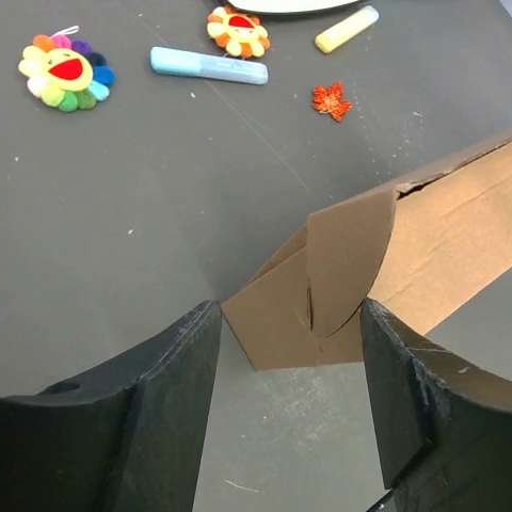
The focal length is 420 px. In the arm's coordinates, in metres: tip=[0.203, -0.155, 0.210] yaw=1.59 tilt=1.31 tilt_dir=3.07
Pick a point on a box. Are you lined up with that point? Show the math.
Box: pixel (416, 244)
Where the gripper would land if lowered straight down: (207, 382)
Error right in the picture: about 0.070 m
Error up in the picture: about 0.044 m
Picture right, in the arm's axes = (cos(yaw), sin(yaw)) = (cos(1.59), sin(1.59)) = (-0.019, 1.000)
Picture up, in the arm's axes = (-sin(yaw), cos(yaw)) = (-1.000, -0.019)
Move = error right * picture right + error up * picture up = 0.070 * (-0.019, 1.000) + 0.044 * (-1.000, -0.019) = (-0.045, 0.069) m
Goal = tip + move = (0.203, -0.155) + (-0.045, 0.069) = (0.158, -0.086) m
Length of the move = sqrt((-0.045)^2 + 0.069^2) = 0.082 m
Lined up (within 0.02 m)? 0.082 >= 0.02, so no
